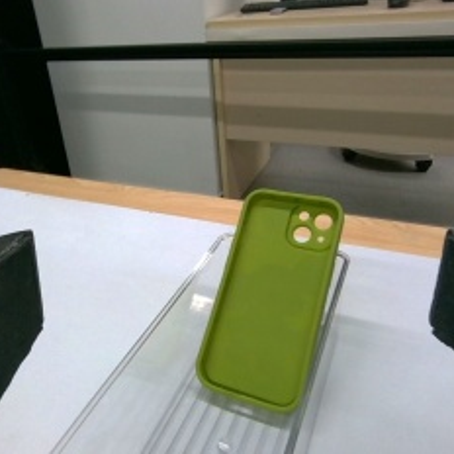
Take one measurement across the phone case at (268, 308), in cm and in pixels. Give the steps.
Real size ≈ 15.1 cm
Endpoints: (244, 400), (299, 194)
Apparent size = √((299 - 244)² + (400 - 194)²) = 213 px
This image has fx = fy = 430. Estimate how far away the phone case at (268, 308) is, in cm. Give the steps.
Distance from the camera = focal length × real size / apparent size = 430 × 15.1 / 213 = 30.5 cm
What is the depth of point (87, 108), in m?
1.785
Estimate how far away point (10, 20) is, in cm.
141.8
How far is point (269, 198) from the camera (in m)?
0.332
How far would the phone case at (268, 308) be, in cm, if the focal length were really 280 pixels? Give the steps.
Distance from the camera = focal length × real size / apparent size = 280 × 15.1 / 213 = 19.8 cm
